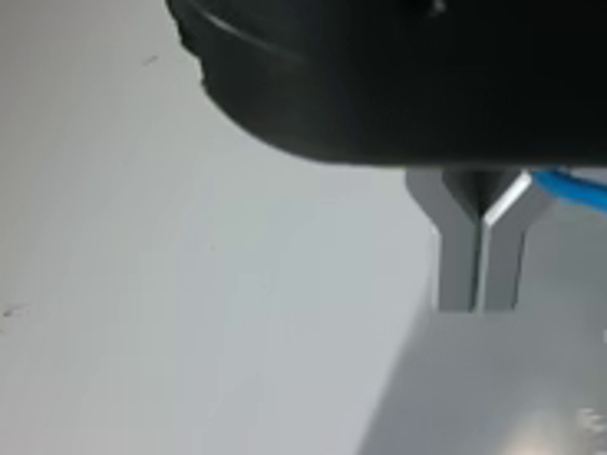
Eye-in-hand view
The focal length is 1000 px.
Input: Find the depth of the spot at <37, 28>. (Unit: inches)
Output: roughly 14.8 inches
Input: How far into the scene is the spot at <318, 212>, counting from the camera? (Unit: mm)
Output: roughly 274 millimeters
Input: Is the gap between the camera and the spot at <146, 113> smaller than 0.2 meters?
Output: no
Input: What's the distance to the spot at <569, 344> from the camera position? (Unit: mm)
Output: roughly 219 millimeters
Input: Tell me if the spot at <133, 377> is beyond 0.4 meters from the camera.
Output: no
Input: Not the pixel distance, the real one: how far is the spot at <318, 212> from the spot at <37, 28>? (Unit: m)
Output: roughly 0.158 meters
